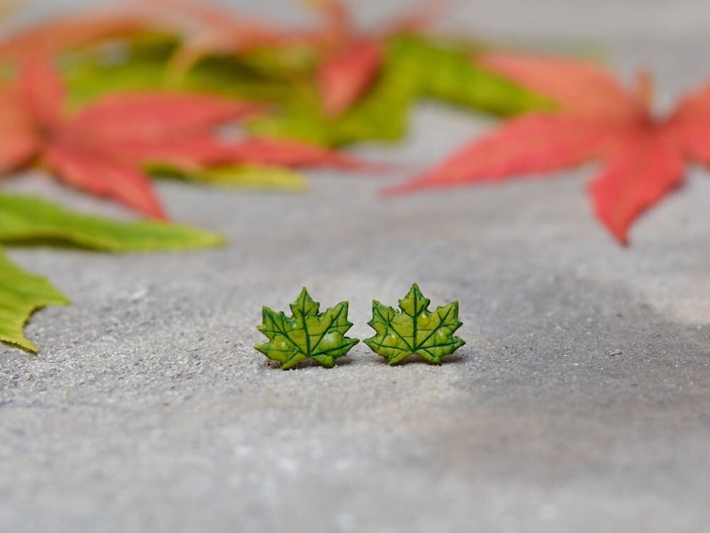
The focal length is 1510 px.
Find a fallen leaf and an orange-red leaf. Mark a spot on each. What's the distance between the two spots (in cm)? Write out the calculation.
Fallen leaf: pixel (586, 139), depth ≈ 24.1 cm
Orange-red leaf: pixel (516, 152), depth ≈ 23.9 cm
Offset across the image ≈ 1.2 cm
Depth offset = 24.1 − 23.9 = 0.2 cm
Total distance = √(offset across the image² + depth offset²) = √(1.2² + 0.2²) = 1.2 cm
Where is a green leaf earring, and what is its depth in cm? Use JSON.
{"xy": [306, 333], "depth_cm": 17.5}
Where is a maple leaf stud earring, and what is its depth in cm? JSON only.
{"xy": [414, 329], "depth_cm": 17.5}
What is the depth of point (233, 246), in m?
0.226
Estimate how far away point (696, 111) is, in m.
0.239
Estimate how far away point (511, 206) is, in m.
0.239
